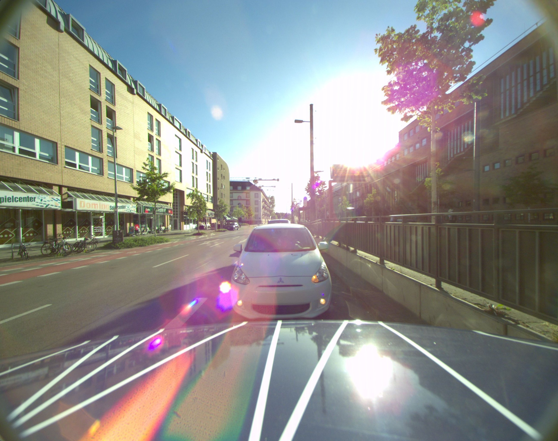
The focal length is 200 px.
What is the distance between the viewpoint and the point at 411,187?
1680 inches

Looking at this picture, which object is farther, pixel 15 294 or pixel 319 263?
pixel 15 294

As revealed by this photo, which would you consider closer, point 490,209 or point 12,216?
point 12,216

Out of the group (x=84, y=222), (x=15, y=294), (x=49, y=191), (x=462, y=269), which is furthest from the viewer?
(x=84, y=222)

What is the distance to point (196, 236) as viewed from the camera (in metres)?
25.8

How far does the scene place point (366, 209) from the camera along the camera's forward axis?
59.1 metres

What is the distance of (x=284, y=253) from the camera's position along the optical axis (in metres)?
4.61

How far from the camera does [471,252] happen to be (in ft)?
6.64

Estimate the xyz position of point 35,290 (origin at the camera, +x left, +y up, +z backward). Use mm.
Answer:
(6757, -1875, -5411)

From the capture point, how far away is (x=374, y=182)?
5613cm

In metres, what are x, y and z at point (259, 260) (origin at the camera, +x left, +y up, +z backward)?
(0.36, -0.67, -3.48)

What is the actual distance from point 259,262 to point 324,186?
1567cm

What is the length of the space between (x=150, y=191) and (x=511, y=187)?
3545 cm

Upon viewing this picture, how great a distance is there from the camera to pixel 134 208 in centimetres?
2248

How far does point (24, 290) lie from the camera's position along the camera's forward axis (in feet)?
18.1

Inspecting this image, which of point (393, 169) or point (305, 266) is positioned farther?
point (393, 169)

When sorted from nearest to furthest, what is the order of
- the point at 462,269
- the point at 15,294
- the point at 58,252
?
the point at 462,269, the point at 15,294, the point at 58,252

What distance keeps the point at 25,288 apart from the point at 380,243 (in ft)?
31.6

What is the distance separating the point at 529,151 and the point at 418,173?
19.3 meters

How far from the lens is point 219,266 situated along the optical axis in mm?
7541

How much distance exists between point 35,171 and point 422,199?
5604cm

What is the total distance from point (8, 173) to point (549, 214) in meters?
45.5

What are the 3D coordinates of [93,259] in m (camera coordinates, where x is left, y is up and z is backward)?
(9.94, -1.95, -10.46)
